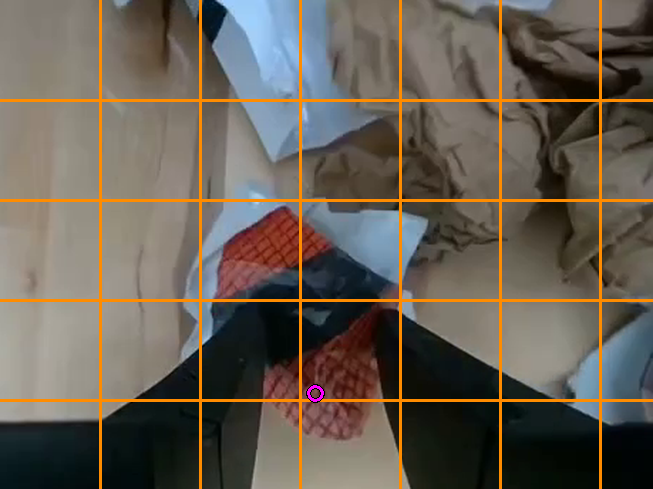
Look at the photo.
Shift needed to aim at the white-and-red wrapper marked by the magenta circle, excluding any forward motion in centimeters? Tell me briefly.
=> Move 0.3 cm left and 0.7 cm down.
